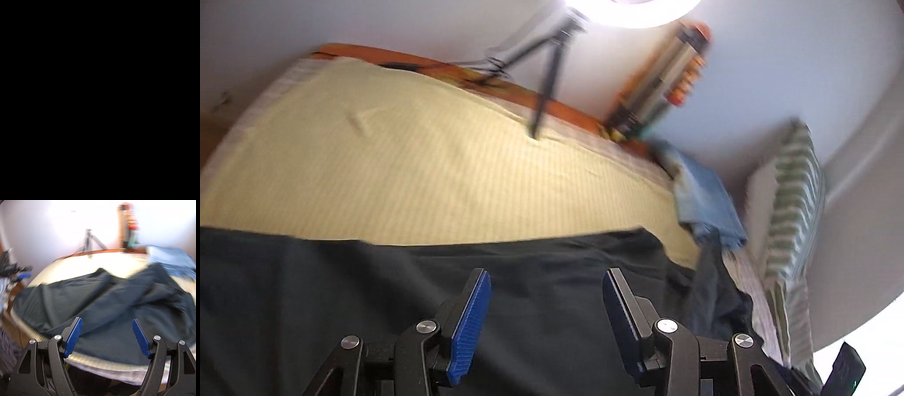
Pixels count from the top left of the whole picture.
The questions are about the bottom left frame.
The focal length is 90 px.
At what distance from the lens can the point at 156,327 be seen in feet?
0.606

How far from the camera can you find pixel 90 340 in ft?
0.706

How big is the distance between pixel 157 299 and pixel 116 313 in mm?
113

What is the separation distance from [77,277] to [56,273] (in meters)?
0.235

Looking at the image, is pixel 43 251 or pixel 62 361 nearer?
pixel 62 361

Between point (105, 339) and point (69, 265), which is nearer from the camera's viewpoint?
point (105, 339)

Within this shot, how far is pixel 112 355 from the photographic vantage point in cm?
17.6

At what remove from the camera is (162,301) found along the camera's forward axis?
0.203 meters

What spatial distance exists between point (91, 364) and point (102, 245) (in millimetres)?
670

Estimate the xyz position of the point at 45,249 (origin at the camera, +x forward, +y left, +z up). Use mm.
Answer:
(771, 574, 496)

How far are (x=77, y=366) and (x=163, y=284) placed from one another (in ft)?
1.042

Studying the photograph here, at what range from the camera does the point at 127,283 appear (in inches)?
9.94

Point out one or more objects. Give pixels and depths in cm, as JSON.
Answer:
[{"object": "pants", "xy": [106, 305], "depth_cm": 24.6}]

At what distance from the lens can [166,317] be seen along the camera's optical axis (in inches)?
7.40

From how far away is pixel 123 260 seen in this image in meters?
0.433

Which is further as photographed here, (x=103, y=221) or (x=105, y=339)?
(x=103, y=221)

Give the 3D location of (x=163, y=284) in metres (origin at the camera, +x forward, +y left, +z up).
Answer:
(0.229, -0.197, 0.042)

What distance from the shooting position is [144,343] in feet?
0.222
